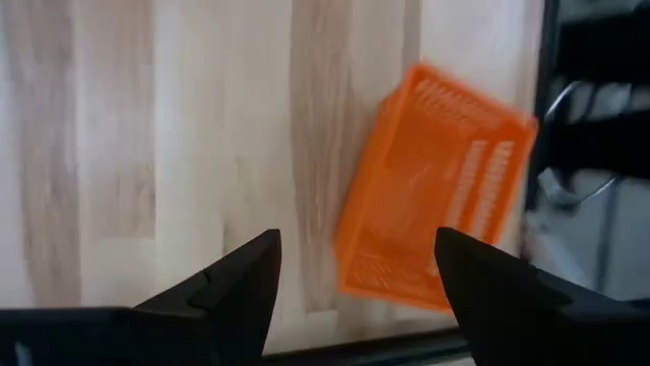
Identify the one closer to the camera: point x=239, y=155 or point x=24, y=342. Reply in plain English.
=> Of the two, point x=239, y=155 and point x=24, y=342, the one nearest the camera is point x=24, y=342.
What's the camera depth reading for point x=131, y=181? Reply in plain English.
=> Judging by eye, point x=131, y=181 is 8.5 in from the camera.
What is the distance between point x=239, y=155 and point x=24, y=342, measured point to point? Reply in plain English.
=> The segment joining point x=239, y=155 and point x=24, y=342 has a length of 8.2 in.
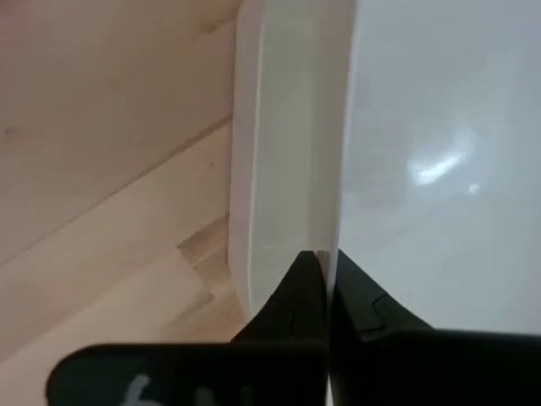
Identify the one closer to the camera: point x=123, y=182 or point x=468, y=159. Reply in plain English.
=> Of the two, point x=123, y=182 and point x=468, y=159, the one nearest the camera is point x=123, y=182.
What's the camera depth reading for point x=308, y=309? Reply in plain English.
=> Judging by eye, point x=308, y=309 is 2.7 in from the camera.
What is the distance between point x=308, y=309 and point x=81, y=227, measured point to point? Reply in plain English.
=> The segment joining point x=308, y=309 and point x=81, y=227 has a length of 6.1 in.
